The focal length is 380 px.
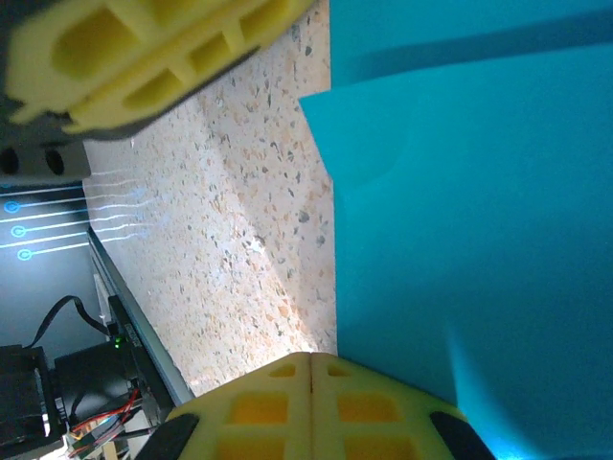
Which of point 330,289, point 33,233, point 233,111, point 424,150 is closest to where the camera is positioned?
point 424,150

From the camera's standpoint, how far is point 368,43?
0.066 m

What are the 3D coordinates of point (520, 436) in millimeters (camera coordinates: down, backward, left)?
(33, -61, -35)

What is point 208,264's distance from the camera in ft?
0.515

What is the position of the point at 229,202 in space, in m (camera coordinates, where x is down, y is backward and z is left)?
(-0.011, -0.128, 0.027)

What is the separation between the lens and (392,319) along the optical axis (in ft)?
0.246

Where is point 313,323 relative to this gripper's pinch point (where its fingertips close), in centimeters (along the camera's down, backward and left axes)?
(-1.1, -0.6, 0.0)

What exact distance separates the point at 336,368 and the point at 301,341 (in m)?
0.026

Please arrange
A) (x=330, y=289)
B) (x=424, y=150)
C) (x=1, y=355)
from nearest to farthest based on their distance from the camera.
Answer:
(x=424, y=150) < (x=330, y=289) < (x=1, y=355)

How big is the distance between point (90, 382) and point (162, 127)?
0.258m

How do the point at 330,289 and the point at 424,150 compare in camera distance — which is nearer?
the point at 424,150

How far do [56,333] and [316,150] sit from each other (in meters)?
0.657

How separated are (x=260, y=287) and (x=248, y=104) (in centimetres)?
5.6

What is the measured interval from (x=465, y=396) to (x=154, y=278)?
224mm

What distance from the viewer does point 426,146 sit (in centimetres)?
6.1

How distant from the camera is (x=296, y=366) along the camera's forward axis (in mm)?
83

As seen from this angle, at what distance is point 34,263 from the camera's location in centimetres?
56.7

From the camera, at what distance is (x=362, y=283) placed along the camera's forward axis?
0.257ft

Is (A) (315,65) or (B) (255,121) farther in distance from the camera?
(B) (255,121)

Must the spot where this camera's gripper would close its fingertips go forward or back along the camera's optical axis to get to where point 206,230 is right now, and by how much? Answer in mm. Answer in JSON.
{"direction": "forward", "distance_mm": 58}

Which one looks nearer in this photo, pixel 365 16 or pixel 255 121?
pixel 365 16

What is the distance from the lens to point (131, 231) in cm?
28.3

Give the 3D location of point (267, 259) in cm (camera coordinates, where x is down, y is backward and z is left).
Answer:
(0.8, -11.4, 1.2)

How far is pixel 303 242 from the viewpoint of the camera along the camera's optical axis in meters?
0.096

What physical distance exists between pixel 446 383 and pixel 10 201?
645 mm

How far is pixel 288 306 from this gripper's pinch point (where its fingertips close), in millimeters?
22

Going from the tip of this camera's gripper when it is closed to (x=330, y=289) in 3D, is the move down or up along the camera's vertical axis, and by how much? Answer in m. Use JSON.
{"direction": "up", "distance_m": 0.021}
